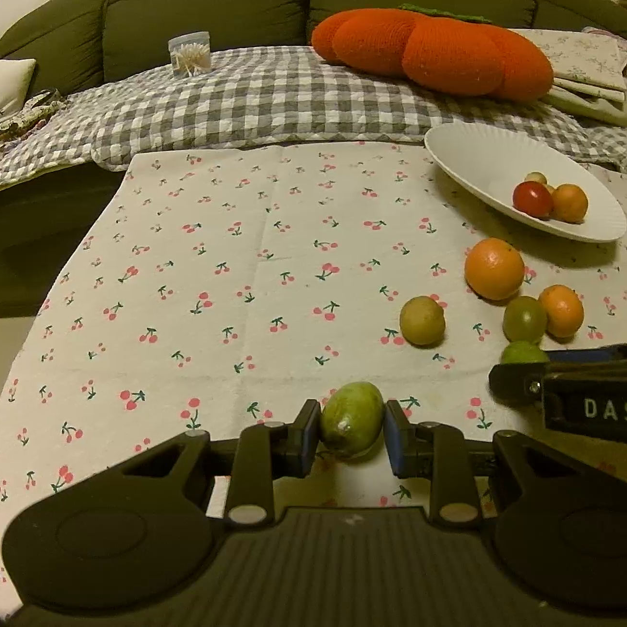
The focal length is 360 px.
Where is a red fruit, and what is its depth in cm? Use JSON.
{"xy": [532, 199], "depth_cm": 26.9}
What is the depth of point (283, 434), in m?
0.108
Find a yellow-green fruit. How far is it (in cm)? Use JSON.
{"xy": [423, 320], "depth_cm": 19.1}
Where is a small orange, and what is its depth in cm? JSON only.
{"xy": [492, 264], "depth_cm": 20.7}
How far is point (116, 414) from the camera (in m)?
0.162
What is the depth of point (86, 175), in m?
0.342
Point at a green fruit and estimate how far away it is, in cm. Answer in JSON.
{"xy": [353, 414], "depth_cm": 13.7}
